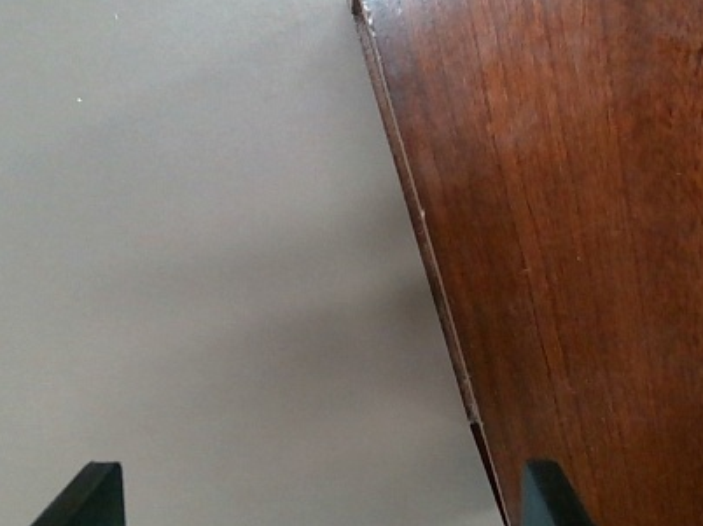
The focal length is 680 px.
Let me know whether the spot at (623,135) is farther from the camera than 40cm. No.
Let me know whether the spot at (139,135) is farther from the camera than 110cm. No.
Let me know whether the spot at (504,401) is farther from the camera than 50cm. No.
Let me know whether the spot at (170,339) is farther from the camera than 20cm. Yes.
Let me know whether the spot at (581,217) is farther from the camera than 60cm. No.
